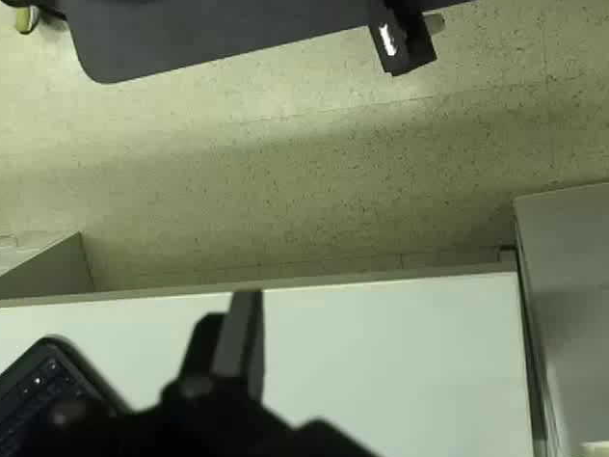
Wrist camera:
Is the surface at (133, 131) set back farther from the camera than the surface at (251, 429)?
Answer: yes
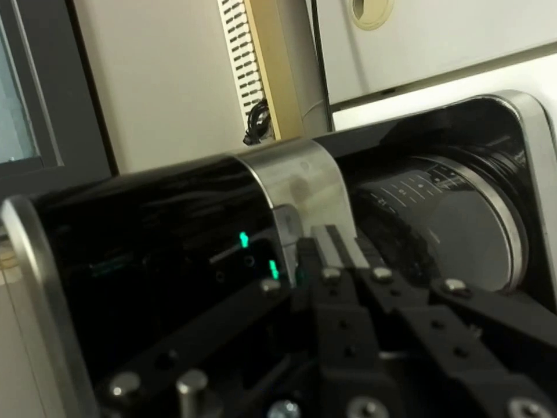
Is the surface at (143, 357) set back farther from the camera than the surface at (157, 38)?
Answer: no
